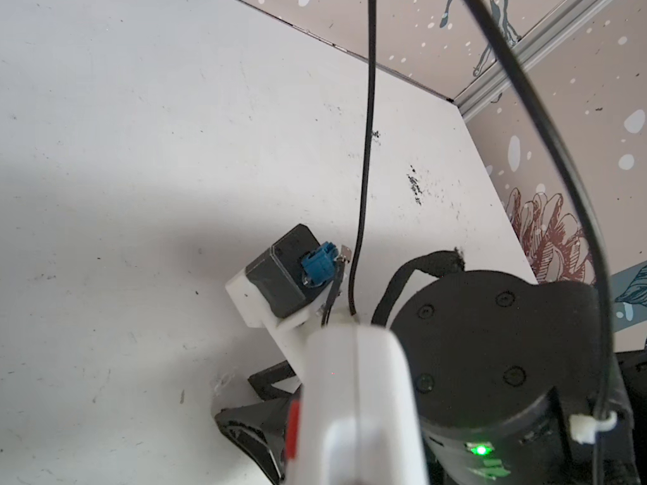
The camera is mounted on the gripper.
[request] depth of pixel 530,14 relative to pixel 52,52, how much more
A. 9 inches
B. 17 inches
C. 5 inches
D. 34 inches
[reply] B.
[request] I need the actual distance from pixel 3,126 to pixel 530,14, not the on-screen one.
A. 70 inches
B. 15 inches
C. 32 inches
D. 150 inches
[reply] C.
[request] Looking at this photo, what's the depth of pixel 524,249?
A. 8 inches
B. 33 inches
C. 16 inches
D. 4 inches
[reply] B.
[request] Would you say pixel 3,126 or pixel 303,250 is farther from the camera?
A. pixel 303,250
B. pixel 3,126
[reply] B.
